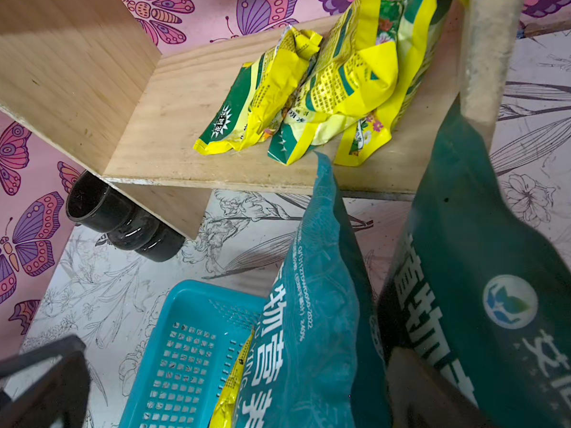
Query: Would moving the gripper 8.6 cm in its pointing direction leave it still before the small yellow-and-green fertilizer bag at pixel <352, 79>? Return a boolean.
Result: true
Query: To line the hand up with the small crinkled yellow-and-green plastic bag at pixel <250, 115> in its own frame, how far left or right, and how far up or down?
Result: right by 0.5 cm, up by 2.1 cm
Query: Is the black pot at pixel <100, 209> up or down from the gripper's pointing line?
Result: down
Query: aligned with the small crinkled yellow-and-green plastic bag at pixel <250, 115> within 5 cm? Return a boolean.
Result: true
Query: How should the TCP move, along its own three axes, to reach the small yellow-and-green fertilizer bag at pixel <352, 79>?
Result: right by 6.1 cm, up by 5.7 cm, forward by 12.4 cm
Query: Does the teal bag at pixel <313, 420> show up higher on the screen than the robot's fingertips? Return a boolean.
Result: false
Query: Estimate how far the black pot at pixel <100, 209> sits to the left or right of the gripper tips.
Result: left by 19.7 cm
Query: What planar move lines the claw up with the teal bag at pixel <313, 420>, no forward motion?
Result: right by 3.0 cm, down by 5.5 cm
